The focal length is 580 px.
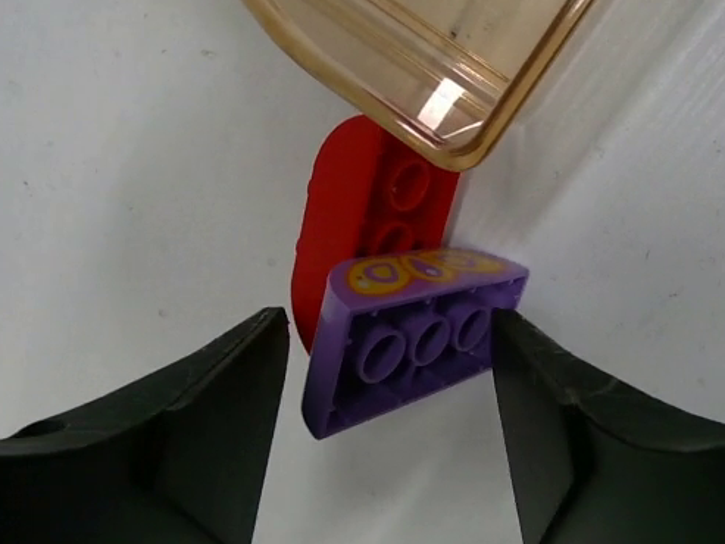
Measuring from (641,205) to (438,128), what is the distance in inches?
2.09

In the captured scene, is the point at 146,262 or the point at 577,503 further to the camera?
the point at 146,262

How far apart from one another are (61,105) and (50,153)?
0.02 metres

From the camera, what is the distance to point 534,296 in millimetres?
149

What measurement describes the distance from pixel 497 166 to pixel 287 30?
0.220ft

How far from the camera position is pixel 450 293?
13.2 centimetres

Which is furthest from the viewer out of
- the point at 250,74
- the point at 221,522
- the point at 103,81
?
the point at 103,81

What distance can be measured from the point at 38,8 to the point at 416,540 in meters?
0.21

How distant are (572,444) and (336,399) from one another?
56mm

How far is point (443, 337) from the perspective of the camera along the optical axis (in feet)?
0.42

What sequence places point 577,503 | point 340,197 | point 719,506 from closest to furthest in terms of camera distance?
1. point 719,506
2. point 577,503
3. point 340,197

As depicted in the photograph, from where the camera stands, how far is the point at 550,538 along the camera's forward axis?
0.09 meters

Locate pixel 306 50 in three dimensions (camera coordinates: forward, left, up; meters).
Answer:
(0.151, 0.015, 0.058)

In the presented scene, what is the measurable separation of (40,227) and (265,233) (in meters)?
0.09

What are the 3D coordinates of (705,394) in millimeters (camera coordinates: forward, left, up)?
(138, -86, -31)

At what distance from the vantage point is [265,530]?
0.21 m

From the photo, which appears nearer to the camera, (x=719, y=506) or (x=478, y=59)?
(x=719, y=506)

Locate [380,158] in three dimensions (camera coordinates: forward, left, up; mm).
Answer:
(118, -4, 23)

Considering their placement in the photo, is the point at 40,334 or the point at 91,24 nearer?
the point at 91,24

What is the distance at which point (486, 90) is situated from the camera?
5.42 inches

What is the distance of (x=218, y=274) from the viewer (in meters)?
0.19

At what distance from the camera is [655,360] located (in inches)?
5.55

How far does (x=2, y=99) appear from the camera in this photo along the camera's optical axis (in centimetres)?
20.2
